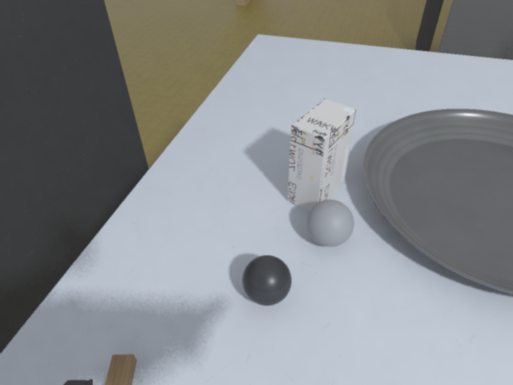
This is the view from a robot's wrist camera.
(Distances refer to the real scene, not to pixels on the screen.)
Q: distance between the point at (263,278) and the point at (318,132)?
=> ~5.2 in
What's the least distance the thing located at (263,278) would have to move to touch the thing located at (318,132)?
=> ~3.3 in
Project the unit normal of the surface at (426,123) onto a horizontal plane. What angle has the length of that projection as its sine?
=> ~38 degrees
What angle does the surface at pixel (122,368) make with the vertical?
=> ~90 degrees
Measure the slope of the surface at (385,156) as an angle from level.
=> ~30 degrees
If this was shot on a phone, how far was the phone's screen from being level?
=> ~47 degrees
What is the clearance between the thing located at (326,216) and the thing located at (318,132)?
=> ~0.4 in
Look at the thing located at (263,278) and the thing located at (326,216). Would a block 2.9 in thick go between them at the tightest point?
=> No
